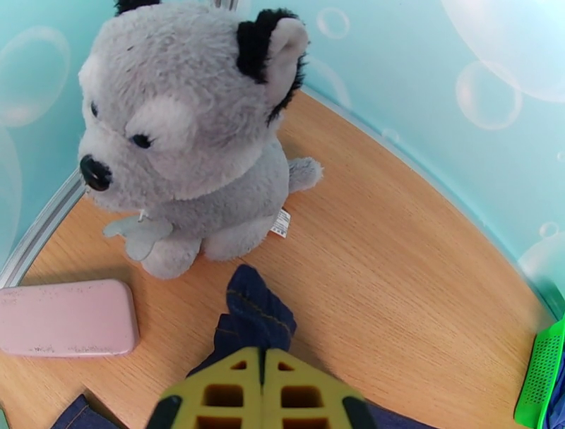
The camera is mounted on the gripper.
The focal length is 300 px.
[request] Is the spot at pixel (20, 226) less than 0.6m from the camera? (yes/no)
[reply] yes
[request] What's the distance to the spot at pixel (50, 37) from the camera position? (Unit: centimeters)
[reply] 16.9cm
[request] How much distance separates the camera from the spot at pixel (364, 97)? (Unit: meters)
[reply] 0.391m
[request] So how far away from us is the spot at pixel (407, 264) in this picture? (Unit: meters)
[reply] 0.330m
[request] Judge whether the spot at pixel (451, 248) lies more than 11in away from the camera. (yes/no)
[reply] yes
